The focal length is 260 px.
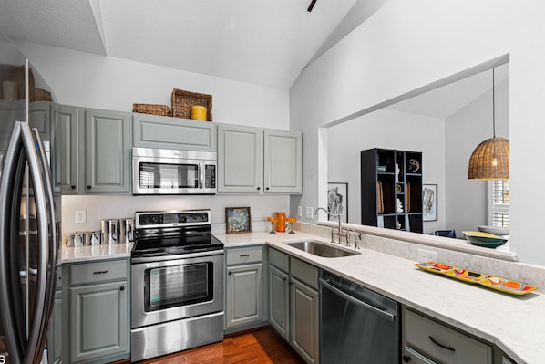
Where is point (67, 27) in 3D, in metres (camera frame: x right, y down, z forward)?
(-1.68, -1.26, 2.13)

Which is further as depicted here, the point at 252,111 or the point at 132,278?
the point at 252,111

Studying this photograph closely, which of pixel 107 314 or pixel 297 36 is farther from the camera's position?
pixel 297 36

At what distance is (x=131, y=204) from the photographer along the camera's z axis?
264 cm

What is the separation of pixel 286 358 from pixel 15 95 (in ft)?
7.87

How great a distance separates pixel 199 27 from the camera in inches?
100

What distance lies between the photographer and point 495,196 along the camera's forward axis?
167 inches

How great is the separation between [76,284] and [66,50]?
6.88 feet

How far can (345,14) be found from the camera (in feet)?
8.56

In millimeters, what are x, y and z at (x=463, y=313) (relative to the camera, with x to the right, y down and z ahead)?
(777, 535, 1094)

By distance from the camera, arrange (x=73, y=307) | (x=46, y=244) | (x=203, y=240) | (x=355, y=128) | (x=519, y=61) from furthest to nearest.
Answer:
(x=355, y=128) > (x=203, y=240) > (x=73, y=307) > (x=519, y=61) > (x=46, y=244)

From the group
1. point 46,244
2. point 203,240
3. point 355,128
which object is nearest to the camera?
point 46,244

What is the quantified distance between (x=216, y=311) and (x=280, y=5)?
2.87 m

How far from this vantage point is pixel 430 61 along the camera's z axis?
5.90 feet

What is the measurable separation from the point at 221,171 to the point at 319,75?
4.93 ft

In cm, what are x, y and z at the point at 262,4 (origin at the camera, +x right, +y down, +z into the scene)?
(-10, -162, 242)

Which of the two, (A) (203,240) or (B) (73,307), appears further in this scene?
(A) (203,240)

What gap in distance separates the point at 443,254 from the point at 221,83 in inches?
108

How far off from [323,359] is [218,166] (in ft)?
6.23

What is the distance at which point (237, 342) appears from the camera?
94.7 inches

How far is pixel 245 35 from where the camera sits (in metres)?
2.70

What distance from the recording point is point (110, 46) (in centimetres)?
251

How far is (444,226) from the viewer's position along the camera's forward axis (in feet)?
16.2
